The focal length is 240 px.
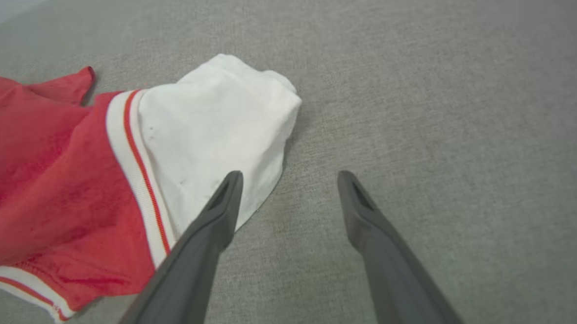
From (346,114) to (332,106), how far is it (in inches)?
0.46

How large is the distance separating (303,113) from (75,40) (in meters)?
0.271

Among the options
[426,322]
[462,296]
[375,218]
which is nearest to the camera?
[426,322]

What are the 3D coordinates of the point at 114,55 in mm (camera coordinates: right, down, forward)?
(-164, -101, 220)

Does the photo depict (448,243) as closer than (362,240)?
No

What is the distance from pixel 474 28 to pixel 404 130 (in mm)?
103

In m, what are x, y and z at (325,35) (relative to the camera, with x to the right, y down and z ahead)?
(0.029, -0.100, 0.189)

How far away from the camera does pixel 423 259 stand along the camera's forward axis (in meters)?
0.130

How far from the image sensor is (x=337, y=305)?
129 millimetres

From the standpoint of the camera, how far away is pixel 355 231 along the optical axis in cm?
8.6

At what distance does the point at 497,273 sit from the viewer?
12.2 centimetres

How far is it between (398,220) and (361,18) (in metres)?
0.159

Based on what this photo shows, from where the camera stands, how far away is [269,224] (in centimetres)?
14.8

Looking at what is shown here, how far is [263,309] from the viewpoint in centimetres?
13.5

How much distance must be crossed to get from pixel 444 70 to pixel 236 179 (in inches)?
6.38

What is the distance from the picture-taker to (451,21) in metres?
0.177

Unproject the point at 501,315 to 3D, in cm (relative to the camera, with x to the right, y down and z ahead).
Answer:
(11.0, 8.0, 11.6)

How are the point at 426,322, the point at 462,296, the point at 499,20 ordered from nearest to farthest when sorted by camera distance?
1. the point at 426,322
2. the point at 462,296
3. the point at 499,20

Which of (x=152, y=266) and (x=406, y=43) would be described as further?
(x=406, y=43)

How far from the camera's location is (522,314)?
115 millimetres

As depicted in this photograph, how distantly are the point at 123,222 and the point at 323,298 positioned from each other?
5.14 inches

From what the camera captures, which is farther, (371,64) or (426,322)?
(371,64)

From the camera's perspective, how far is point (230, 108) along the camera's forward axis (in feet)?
0.458
